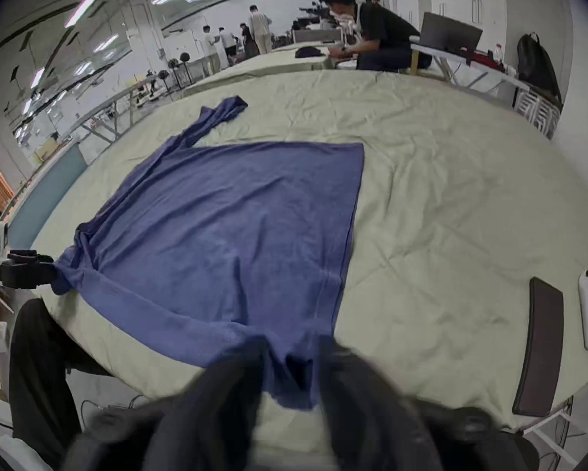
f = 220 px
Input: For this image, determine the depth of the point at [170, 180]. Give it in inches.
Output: 14.7
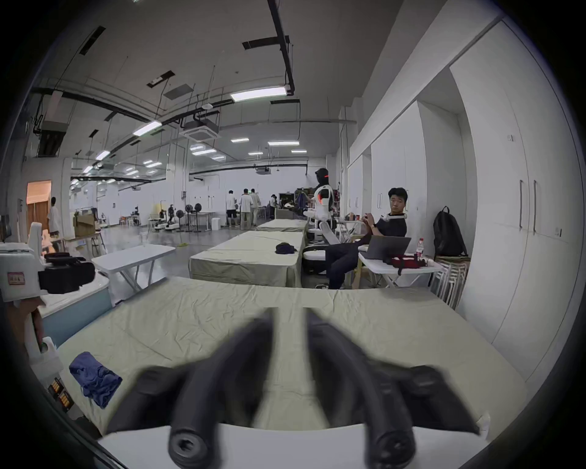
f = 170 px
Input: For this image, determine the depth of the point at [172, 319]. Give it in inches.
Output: 25.8
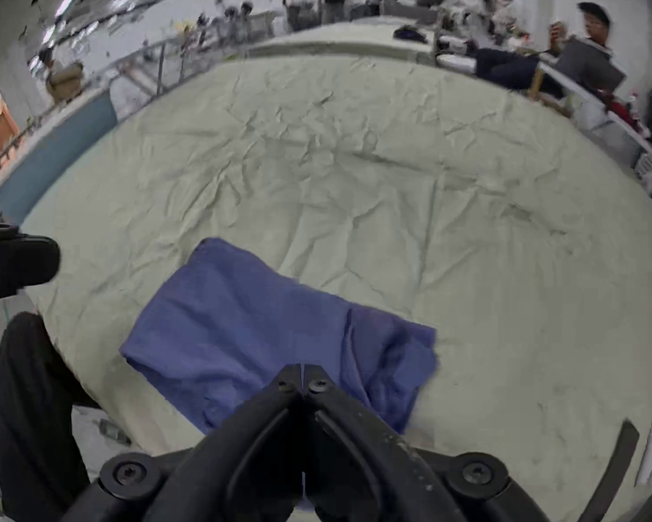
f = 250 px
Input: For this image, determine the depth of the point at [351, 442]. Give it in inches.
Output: 2.3
